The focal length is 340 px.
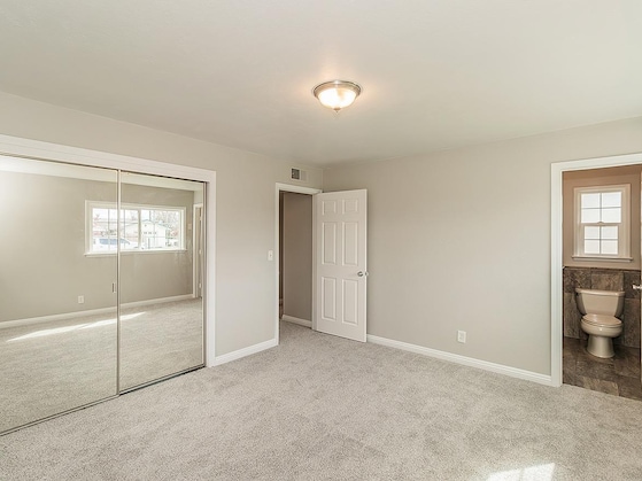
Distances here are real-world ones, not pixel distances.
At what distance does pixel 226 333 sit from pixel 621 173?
5.42m

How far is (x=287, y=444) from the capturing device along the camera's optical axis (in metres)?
2.36

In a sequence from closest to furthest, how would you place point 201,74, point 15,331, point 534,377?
point 201,74 < point 15,331 < point 534,377

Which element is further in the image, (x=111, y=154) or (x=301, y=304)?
(x=301, y=304)

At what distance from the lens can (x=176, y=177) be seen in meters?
3.43

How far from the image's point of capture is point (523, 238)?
362cm

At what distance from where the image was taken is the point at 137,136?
3094mm

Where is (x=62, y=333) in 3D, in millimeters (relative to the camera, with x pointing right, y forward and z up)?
(-2270, 2857, -816)

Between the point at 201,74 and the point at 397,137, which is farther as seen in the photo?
the point at 397,137

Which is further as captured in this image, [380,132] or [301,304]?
[301,304]

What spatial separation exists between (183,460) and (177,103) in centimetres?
255

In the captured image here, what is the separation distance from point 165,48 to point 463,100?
2.08m

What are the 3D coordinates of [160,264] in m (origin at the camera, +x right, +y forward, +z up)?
(-1.66, 3.40, -0.25)

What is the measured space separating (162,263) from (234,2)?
2.65 meters

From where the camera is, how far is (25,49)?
180 centimetres

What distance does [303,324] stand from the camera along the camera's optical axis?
18.1ft

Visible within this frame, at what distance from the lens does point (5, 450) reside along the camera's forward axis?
218cm

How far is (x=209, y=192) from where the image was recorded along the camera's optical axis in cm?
371

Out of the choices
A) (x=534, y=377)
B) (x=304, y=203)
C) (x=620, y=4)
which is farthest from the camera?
(x=304, y=203)

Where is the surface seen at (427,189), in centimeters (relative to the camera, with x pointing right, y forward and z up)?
(130, 425, 62)

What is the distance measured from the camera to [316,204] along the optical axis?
516 cm

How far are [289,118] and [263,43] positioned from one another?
1174 millimetres

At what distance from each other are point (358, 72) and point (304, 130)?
1.22 m
